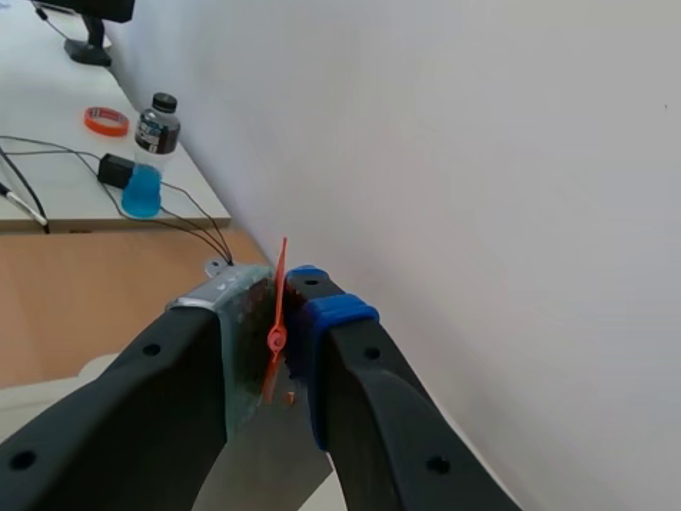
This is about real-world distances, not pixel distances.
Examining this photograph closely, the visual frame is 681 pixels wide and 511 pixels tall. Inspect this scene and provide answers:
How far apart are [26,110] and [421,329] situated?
890 millimetres

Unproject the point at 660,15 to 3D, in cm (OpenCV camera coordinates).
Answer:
(30.8, -23.1, 54.4)

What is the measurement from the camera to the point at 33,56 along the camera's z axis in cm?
129.3

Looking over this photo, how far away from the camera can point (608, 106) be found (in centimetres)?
58.4

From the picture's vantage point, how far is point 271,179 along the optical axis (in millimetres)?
1041

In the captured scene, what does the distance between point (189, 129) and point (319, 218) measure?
48.6cm

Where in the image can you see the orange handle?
(281, 266)

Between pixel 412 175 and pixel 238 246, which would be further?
pixel 238 246

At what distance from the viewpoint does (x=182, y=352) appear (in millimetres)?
87

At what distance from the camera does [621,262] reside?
1.921ft

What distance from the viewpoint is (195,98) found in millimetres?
1227

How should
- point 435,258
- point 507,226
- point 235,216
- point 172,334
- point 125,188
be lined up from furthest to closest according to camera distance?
1. point 235,216
2. point 125,188
3. point 435,258
4. point 507,226
5. point 172,334

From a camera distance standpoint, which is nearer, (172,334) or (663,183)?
(172,334)

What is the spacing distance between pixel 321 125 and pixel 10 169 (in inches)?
21.05

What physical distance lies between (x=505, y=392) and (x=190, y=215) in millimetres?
650

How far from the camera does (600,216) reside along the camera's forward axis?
1.965 ft

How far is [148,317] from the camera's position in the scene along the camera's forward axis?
2.716 ft

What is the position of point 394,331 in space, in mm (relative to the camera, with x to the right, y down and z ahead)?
(80, 114, 836)
